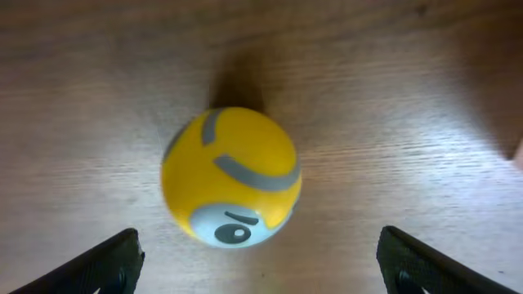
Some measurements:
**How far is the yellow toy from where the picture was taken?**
3.5 in

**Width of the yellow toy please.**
2.0 in

